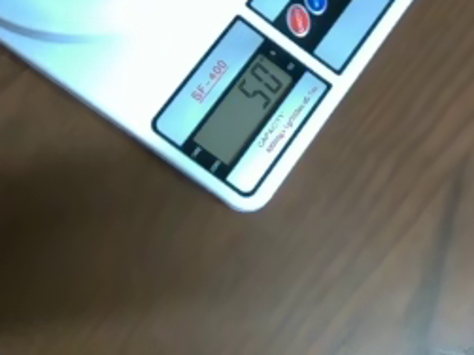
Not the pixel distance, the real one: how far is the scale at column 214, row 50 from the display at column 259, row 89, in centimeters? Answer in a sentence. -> A straight line from the scale at column 214, row 50 to the display at column 259, row 89 would be 2.7cm long.
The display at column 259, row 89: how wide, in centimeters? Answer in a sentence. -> The breadth of the display at column 259, row 89 is about 2.1cm.
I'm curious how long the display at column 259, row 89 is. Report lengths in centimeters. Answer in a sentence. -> Measured end to end, the display at column 259, row 89 is approximately 5.0cm.
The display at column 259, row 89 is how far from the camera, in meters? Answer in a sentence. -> Seen from the camera, the display at column 259, row 89 lies at a depth of 0.282m.
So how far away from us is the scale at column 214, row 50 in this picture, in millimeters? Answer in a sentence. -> The scale at column 214, row 50 is at a depth of 280mm.
